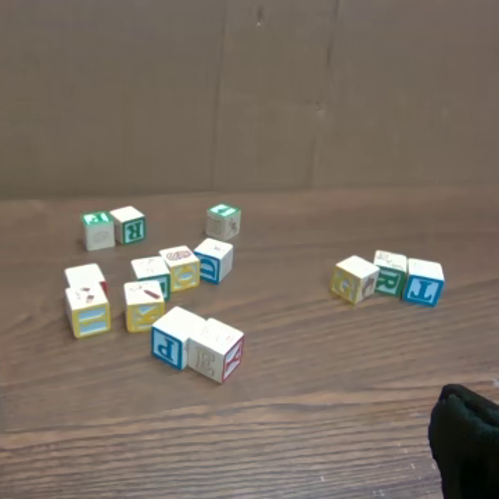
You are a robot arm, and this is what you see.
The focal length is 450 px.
- How far must you still advance to be level with the X-marked cube near (180,325)? Report lengths in millimeters. Return JSON.
- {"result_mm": 207}
- How far must you still advance to be level with the lettered cube near (423,289)? Report lengths in millimeters. Return JSON.
- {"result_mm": 288}
- is the X-marked cube near (180,325) more right than the gripper fingers
Return JSON.
- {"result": false}
- Give the lateral move that would center the gripper on the lettered cube near (423,289). Report lengths in millimeters. Return JSON. Use signs: + is right.
- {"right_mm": 211}
